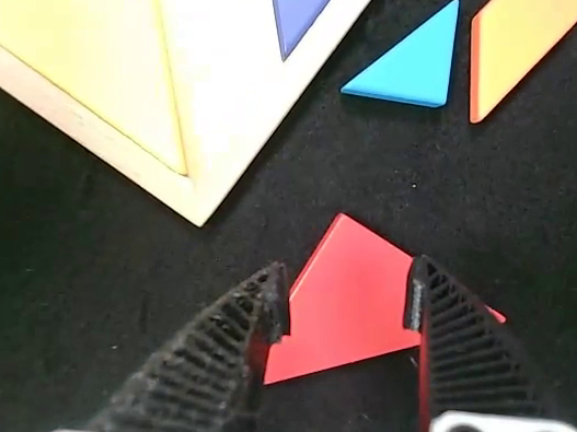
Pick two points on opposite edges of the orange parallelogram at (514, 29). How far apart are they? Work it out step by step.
Real span ≈ 2.6 cm
Endpoints: (487, 3), (543, 57)
Apparent span = √((543 − 487)² + (57 − 3)²) = 78 px
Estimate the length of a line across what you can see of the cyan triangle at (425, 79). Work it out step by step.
Real span ≈ 2.5 cm
Endpoints: (397, 43), (444, 103)
Apparent span = √((444 − 397)² + (103 − 43)²) = 76 px
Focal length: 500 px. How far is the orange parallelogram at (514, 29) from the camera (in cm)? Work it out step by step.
Depth = focal length × real span ÷ apparent span = 500 × 2.6 ÷ 78 = 16.7 cm
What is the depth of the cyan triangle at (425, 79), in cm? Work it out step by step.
Depth = focal length × real span ÷ apparent span = 500 × 2.5 ÷ 76 = 16.4 cm
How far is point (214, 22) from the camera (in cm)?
15.9
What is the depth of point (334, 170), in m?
0.167
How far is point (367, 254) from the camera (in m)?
0.165
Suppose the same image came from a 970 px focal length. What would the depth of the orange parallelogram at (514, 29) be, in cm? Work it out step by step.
Depth = focal length × real span ÷ apparent span = 970 × 2.6 ÷ 78 = 32.3 cm
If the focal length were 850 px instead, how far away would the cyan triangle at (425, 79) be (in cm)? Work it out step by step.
Depth = focal length × real span ÷ apparent span = 850 × 2.5 ÷ 76 = 28.0 cm
